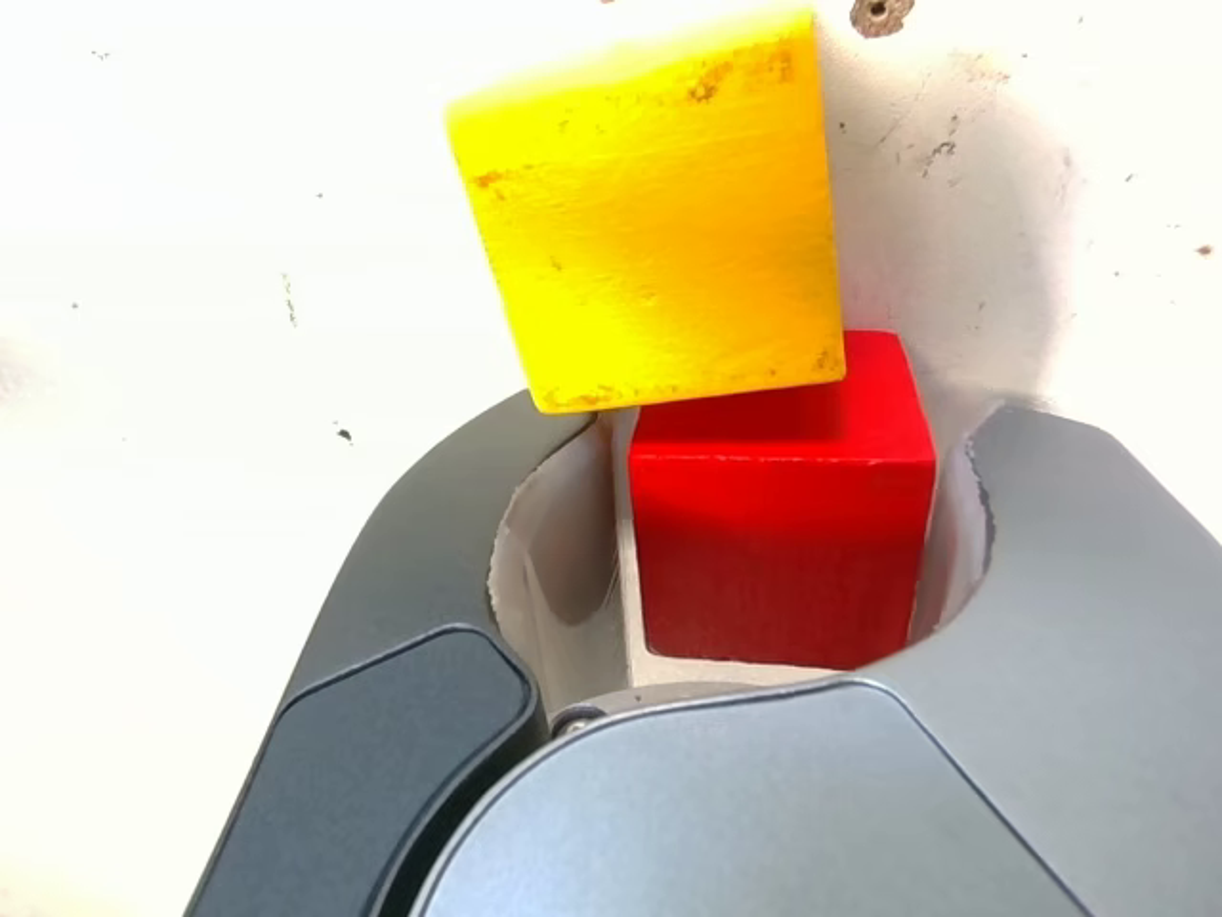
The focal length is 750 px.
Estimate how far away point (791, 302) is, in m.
0.087
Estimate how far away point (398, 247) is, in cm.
13.6
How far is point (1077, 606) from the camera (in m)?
0.067
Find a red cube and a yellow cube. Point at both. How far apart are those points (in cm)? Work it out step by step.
Red cube: at (783, 501), depth ≈ 10.1 cm
Yellow cube: at (646, 180), depth ≈ 8.2 cm
Difference in the image plane ≈ 4.1 cm
Depth difference = 10.1 - 8.2 = 1.9 cm
Total distance = √(difference in the image plane² + depth difference²) = √(4.1² + 1.9²) = 4.5 cm
